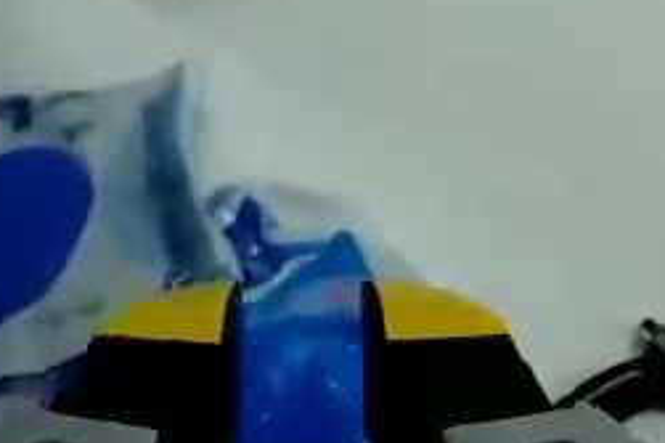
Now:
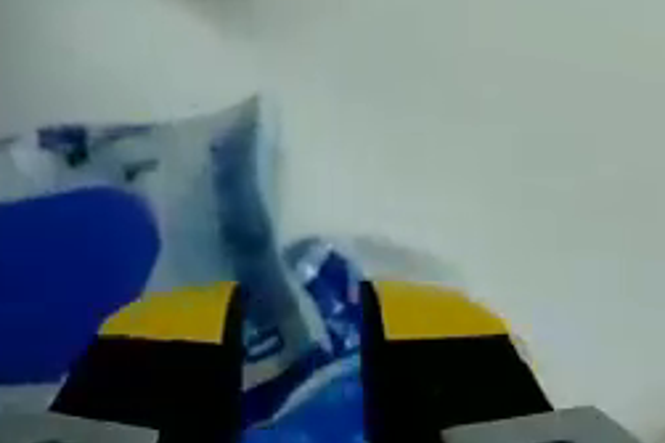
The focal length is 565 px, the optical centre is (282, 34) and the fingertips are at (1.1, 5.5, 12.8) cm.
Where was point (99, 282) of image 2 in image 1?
[37, 233]
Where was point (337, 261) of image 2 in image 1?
[252, 206]
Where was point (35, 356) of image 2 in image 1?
out of view
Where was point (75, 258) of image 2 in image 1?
[16, 212]
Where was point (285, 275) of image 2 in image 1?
[201, 217]
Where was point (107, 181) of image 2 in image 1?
[47, 142]
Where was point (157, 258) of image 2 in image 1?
[90, 209]
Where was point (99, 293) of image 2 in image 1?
[37, 242]
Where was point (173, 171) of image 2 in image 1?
[108, 132]
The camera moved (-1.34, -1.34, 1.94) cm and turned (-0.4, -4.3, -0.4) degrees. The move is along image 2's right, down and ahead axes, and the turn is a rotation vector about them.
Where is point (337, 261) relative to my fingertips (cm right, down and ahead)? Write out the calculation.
In image 1: (252, 206)
Lens distortion: too large to triangulate
Depth ≈ 16.1 cm
Right of the camera ≈ 1.7 cm
Down from the camera ≈ 6.9 cm
Offset = (right, down, depth) - fingertips = (1.7, 6.9, 16.1) - (1.1, 5.5, 12.8) = (0.6, 1.4, 3.3) cm
Between the fingers? no
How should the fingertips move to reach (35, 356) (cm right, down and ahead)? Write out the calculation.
In image 1: out of view, so can't triangulate
Depth ≈ 14.9 cm
Right of the camera ≈ -8.0 cm
Down from the camera ≈ 10.5 cm
Offset = (right, down, depth) - fingertips = (-8.0, 10.5, 14.9) - (1.1, 5.5, 12.8) = (-9.1, 5.0, 2.1) cm
Between the fingers? no
